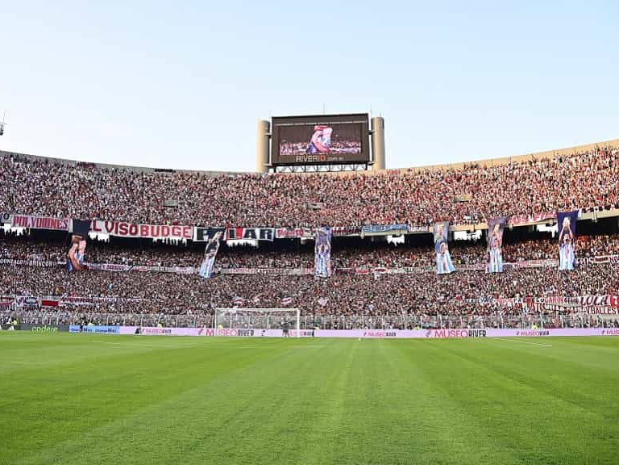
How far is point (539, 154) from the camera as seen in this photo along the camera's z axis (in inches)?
2351

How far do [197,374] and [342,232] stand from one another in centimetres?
4551

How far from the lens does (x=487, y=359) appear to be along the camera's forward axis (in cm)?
1690

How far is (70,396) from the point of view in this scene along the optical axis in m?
8.73

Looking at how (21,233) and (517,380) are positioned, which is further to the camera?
(21,233)

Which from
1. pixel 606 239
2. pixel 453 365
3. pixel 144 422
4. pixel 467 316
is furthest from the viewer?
pixel 606 239

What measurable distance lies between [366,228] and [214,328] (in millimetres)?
22110

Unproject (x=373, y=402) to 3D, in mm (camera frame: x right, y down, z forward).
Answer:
(1031, 2739, 8604)

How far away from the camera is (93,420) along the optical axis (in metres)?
6.93

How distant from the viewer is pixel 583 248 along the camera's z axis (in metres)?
49.1

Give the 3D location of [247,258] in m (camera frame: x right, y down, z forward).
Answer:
(-6.94, 2.94, 59.39)

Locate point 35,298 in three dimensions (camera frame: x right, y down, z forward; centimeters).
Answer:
(-2504, 599, 4773)

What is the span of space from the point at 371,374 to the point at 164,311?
38.0 m

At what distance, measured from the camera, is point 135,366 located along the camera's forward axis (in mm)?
14221

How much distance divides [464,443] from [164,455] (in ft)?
10.5

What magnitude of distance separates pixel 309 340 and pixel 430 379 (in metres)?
23.0

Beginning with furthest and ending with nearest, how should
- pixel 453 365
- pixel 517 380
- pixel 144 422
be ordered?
pixel 453 365, pixel 517 380, pixel 144 422

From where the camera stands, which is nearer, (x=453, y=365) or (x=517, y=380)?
(x=517, y=380)

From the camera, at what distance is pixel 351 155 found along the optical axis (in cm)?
6424

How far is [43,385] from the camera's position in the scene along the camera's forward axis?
9974 mm

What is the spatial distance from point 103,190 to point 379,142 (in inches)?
1347

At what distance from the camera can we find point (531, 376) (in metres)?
12.1
